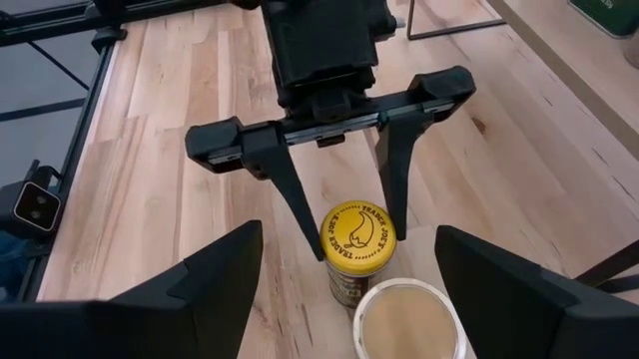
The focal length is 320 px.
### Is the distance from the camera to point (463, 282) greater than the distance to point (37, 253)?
nope

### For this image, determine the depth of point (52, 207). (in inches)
13.9

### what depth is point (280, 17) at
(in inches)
6.1

